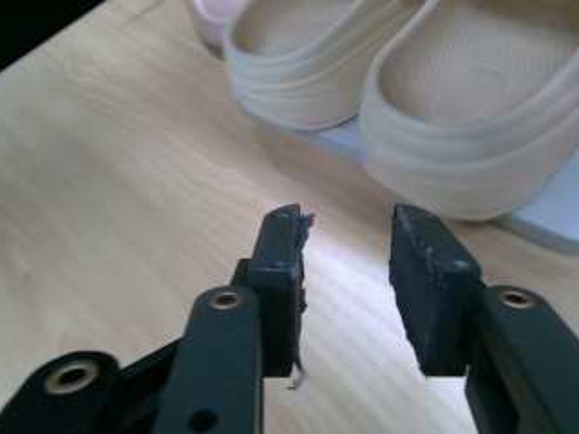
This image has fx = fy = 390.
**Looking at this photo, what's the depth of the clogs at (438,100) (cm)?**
17.3

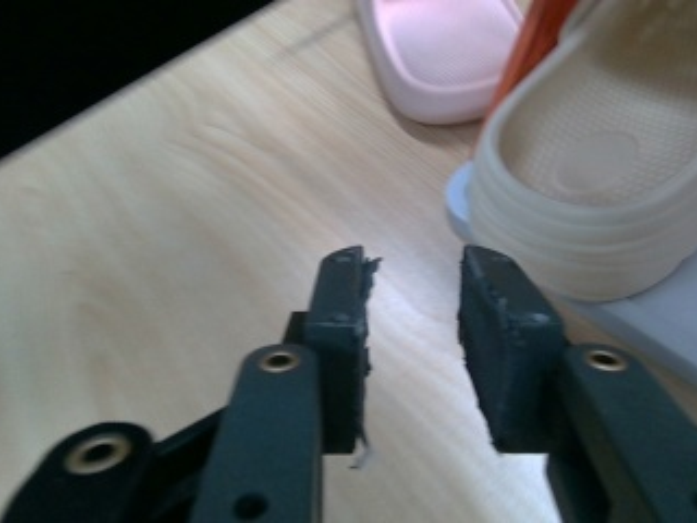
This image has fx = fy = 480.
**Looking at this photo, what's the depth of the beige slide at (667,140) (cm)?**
17.3

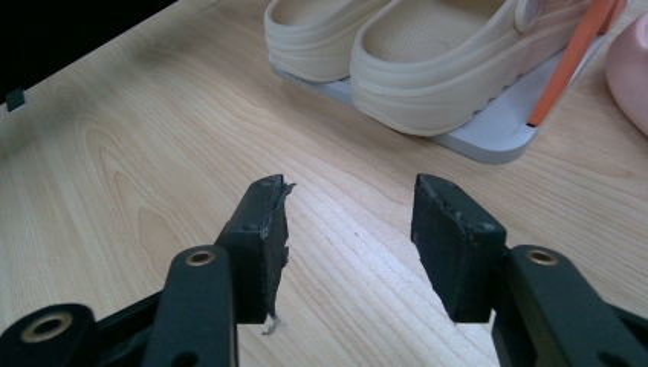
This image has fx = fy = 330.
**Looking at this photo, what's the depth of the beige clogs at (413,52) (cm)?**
22.7

